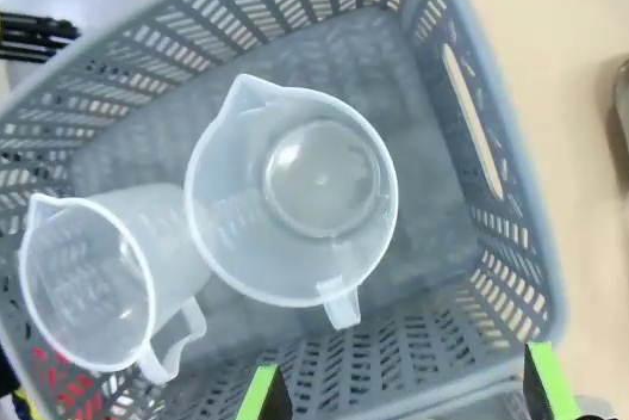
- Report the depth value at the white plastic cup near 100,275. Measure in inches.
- 10.4 in
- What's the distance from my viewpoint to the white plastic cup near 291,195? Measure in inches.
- 11.6 in
